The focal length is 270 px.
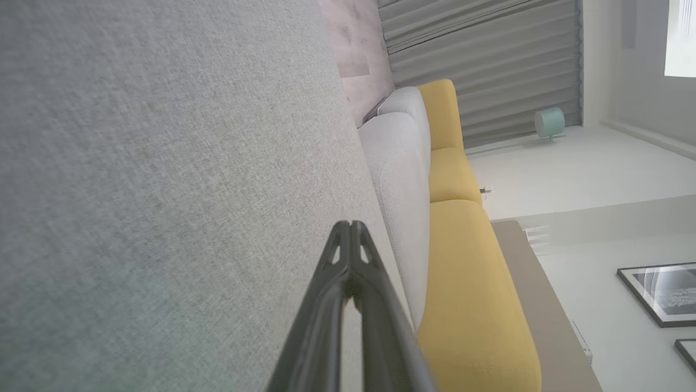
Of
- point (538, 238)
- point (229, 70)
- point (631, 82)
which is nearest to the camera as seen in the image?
point (229, 70)

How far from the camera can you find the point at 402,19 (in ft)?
9.993

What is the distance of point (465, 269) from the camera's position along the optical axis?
3.562ft

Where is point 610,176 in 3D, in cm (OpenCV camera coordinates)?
(198.4, -23.4, 191.9)

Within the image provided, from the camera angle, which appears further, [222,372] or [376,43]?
[376,43]

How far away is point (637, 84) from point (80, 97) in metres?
3.896

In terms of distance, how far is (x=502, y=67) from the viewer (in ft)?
9.857

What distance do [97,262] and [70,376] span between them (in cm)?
4.0

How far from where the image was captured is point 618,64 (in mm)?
2613

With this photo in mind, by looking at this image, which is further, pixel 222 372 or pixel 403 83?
pixel 403 83

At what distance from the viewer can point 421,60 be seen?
10.478 feet

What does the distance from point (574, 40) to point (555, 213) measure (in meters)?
2.331

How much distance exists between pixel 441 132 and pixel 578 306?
186.4 cm

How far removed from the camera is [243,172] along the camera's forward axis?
16.8 cm

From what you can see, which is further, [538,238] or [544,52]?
[544,52]

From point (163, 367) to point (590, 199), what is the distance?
2.389 meters

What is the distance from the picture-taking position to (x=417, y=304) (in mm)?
790

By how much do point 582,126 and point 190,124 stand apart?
4.132 metres

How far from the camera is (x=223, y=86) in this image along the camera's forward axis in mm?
162

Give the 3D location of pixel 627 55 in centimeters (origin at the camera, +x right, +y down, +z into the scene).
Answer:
(278.8, -151.4, 245.6)

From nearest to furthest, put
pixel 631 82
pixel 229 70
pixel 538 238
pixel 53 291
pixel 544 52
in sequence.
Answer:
pixel 53 291 → pixel 229 70 → pixel 538 238 → pixel 631 82 → pixel 544 52

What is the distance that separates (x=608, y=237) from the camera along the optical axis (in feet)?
5.583

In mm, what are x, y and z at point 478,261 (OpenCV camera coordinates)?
(550, 225, 1114)
